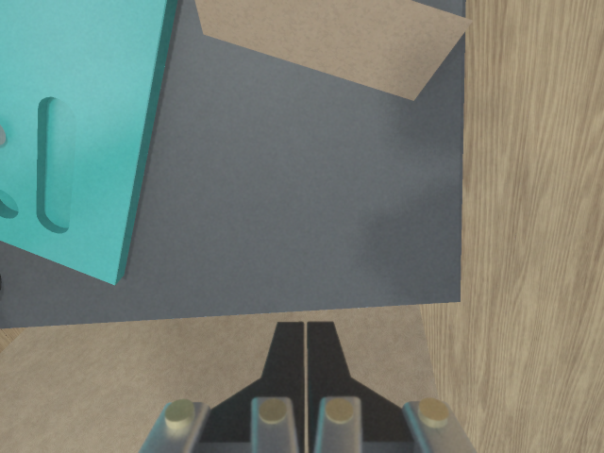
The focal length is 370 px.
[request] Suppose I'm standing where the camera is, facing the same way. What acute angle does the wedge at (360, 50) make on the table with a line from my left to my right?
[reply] 15 deg.
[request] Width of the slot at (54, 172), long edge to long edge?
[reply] 22 mm.
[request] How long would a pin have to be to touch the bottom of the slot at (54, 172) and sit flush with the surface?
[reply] 7 mm.
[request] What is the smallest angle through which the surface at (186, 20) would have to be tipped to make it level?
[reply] 0 deg.
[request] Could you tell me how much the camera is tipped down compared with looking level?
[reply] 58 deg.
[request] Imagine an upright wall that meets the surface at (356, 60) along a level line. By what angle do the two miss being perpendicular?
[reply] 46 deg.
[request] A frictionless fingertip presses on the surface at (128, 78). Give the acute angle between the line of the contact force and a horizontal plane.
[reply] 90 deg.
